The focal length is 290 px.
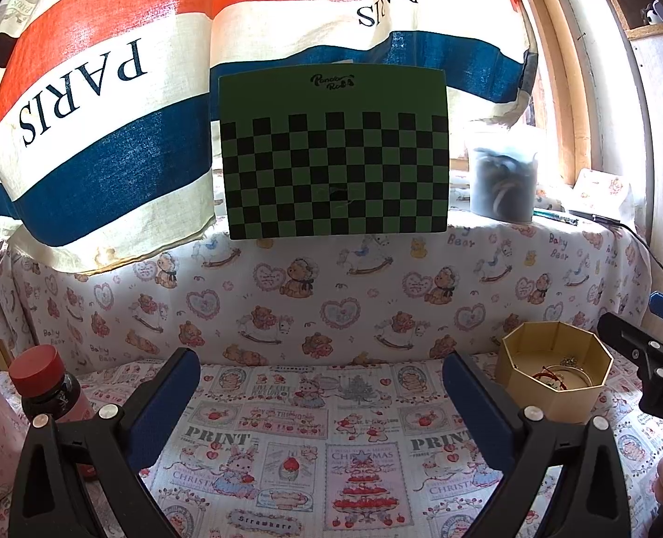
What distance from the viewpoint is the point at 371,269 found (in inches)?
9.81

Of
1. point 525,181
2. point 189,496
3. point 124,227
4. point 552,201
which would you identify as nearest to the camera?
point 189,496

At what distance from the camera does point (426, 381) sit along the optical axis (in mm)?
249

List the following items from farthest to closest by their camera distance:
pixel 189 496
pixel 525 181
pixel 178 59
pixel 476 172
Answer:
pixel 476 172
pixel 525 181
pixel 178 59
pixel 189 496

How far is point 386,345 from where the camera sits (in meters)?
0.278

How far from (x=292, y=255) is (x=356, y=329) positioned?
95 millimetres

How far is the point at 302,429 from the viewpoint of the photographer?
0.653 ft

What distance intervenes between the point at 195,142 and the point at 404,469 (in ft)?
0.937

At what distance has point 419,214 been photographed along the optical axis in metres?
0.212

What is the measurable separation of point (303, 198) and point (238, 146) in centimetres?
6.4

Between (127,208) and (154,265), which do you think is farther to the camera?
(154,265)

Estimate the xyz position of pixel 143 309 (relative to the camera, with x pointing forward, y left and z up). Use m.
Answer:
(0.261, 0.203, -0.045)

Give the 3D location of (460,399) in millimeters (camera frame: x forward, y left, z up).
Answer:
(86, -46, -46)

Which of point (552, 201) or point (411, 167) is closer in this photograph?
point (411, 167)

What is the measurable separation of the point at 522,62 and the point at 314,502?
1.411ft

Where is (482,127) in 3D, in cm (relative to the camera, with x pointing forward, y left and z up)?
(23.3, -15.3, 14.1)

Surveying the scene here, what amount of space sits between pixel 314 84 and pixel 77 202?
8.01 inches

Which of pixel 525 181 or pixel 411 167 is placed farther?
pixel 525 181

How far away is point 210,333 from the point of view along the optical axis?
267mm

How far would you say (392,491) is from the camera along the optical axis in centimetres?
14.3

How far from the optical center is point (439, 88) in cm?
17.5

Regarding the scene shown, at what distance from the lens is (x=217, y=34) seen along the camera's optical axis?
213 millimetres

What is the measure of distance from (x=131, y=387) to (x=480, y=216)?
0.406 m
